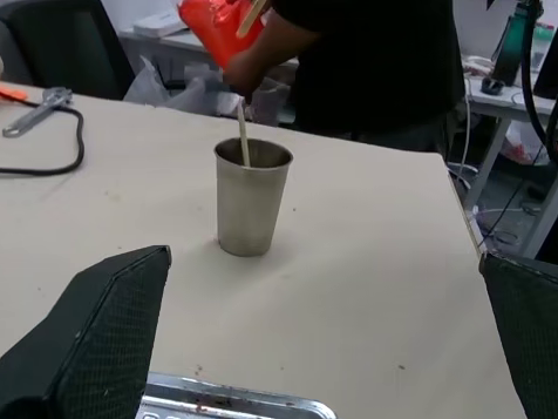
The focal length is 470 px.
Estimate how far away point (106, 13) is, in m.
1.013
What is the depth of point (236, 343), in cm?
29.7
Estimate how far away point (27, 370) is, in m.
0.059
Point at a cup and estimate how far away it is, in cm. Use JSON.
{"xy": [250, 193], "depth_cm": 37.2}
